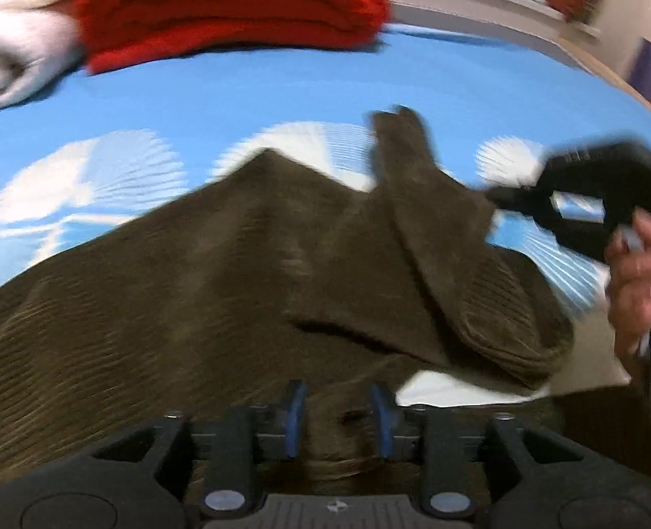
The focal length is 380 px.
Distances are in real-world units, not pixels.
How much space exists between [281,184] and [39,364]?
25.1 centimetres

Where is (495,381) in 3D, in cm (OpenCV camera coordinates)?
(12.3, 8.3, 24.6)

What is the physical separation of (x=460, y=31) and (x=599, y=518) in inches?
41.19

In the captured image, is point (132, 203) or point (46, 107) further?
point (46, 107)

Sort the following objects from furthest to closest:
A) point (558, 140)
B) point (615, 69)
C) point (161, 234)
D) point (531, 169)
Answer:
point (615, 69) → point (558, 140) → point (531, 169) → point (161, 234)

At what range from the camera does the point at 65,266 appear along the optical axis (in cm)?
26.1

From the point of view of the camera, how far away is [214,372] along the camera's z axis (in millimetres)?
232

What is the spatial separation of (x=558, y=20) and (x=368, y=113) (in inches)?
43.21

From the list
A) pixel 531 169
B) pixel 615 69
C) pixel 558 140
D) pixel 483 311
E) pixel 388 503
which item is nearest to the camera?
pixel 388 503

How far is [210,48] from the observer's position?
0.591 meters

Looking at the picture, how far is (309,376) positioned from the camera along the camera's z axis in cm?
23.8

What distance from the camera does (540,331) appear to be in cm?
24.8

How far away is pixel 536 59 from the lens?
780 mm

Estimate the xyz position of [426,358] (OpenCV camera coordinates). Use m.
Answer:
(0.068, 0.063, 0.248)

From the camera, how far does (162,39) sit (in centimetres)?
53.1

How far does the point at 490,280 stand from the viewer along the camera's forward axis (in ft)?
0.841

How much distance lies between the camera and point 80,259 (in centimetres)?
26.8

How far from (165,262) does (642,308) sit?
328mm

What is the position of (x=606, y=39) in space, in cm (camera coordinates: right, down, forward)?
(99.4, -85.5, 92.8)

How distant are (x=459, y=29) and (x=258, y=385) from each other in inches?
38.99

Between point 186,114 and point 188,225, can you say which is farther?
point 186,114

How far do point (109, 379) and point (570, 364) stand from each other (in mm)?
347

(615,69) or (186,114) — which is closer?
(186,114)
